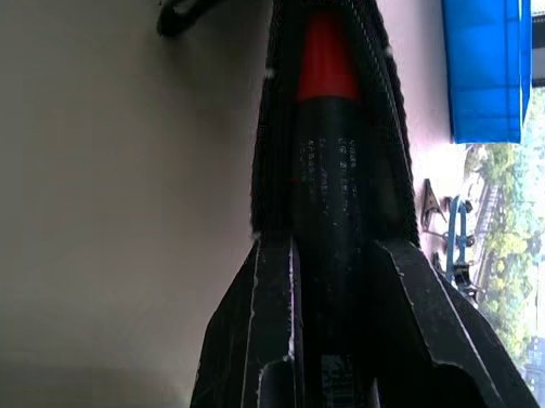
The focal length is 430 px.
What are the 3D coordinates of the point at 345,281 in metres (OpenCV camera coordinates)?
(0.014, 0.015, 0.081)

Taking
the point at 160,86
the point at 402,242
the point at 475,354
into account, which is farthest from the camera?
the point at 160,86

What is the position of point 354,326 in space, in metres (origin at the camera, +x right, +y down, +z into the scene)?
(0.015, 0.023, 0.078)

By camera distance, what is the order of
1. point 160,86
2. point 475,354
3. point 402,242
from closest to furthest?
1. point 475,354
2. point 402,242
3. point 160,86

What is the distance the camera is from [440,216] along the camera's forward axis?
1.570 ft

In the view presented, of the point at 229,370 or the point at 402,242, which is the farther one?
the point at 402,242

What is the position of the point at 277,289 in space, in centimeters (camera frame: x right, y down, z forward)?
(0.1, 1.4, 6.9)

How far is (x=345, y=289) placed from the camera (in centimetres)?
8.1

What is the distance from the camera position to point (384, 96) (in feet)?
0.324

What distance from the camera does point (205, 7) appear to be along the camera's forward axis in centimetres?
11.9

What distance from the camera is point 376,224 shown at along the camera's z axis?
0.094 m

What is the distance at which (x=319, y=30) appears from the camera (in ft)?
0.332

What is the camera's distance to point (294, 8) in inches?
3.96

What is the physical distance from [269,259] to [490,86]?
48.3cm

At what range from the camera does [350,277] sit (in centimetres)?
8.2

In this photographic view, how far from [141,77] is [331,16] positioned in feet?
0.180

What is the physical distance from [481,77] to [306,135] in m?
0.456

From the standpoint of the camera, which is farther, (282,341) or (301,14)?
(301,14)

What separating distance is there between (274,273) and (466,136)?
0.523m

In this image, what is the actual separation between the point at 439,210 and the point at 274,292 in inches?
17.39

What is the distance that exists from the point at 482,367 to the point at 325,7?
0.279 feet

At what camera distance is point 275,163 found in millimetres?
101
